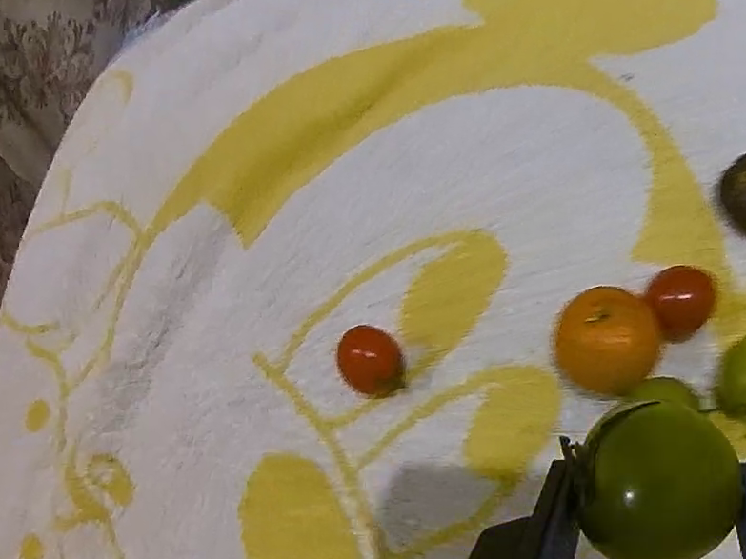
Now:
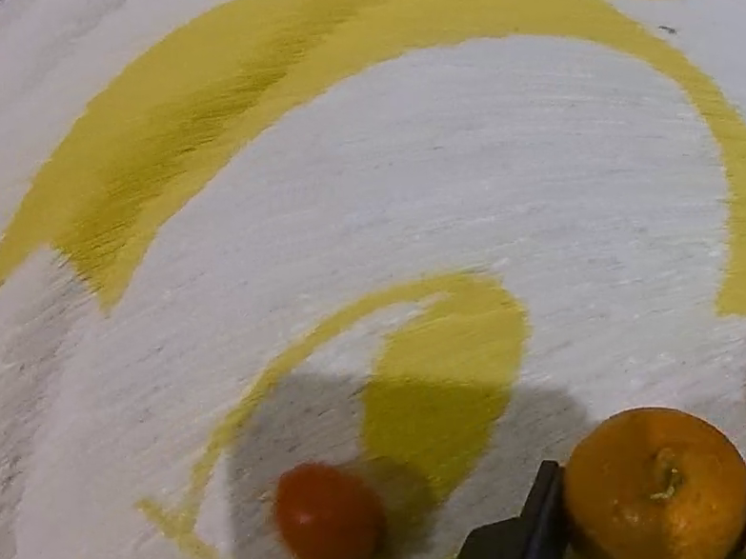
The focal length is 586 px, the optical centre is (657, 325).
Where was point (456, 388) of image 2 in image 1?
[461, 295]
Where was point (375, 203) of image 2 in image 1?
[425, 188]
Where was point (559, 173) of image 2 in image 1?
[540, 172]
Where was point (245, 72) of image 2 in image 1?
[346, 105]
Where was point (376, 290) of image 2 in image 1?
[421, 238]
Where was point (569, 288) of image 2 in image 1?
[537, 240]
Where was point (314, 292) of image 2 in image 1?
[383, 238]
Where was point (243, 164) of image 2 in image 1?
[344, 162]
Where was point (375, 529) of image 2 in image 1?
[399, 375]
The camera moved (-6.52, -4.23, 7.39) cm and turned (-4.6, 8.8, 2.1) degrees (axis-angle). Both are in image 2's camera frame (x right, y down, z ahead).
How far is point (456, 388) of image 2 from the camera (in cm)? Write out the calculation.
Match in image 1: (461, 295)
Lens distortion: too large to triangulate
Estimated depth: about 14.0 cm
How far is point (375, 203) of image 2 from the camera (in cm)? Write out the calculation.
Match in image 1: (425, 188)
Lens distortion: too large to triangulate
Estimated depth: about 14.7 cm
